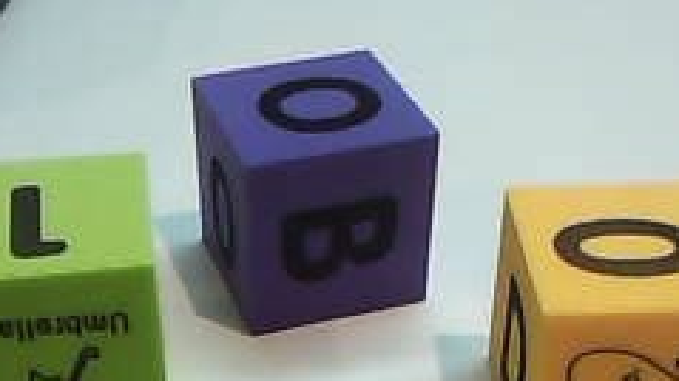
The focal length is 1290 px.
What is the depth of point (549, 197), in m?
0.29
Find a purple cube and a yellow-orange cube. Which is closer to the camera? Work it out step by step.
Purple cube: at (319, 189), depth ~ 31.7 cm
Yellow-orange cube: at (634, 334), depth ~ 26.1 cm
Compare the depths: 26.1 < 31.7
Answer: yellow-orange cube
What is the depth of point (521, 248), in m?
0.28
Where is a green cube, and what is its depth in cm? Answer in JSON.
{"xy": [41, 308], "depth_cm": 27.4}
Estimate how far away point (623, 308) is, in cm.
25.9
